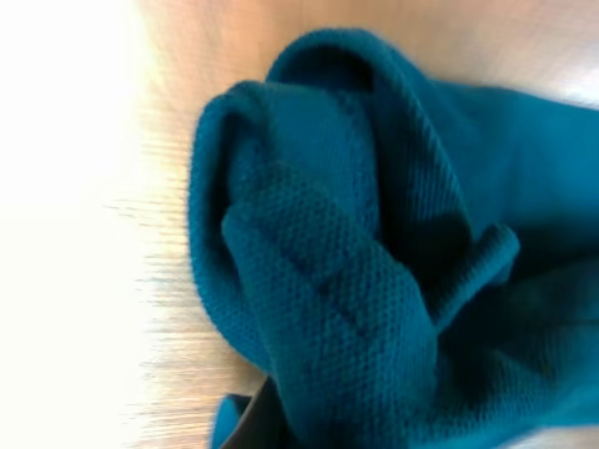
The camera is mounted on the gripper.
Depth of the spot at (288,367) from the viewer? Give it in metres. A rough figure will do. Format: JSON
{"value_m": 0.07}

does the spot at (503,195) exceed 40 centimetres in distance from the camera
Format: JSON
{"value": false}

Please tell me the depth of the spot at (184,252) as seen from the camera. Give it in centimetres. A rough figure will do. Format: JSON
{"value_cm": 15}

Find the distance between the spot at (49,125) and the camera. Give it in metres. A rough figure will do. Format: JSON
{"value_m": 0.13}

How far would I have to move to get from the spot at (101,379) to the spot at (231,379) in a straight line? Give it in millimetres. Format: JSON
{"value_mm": 51}

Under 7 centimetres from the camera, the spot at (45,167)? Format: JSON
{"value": false}

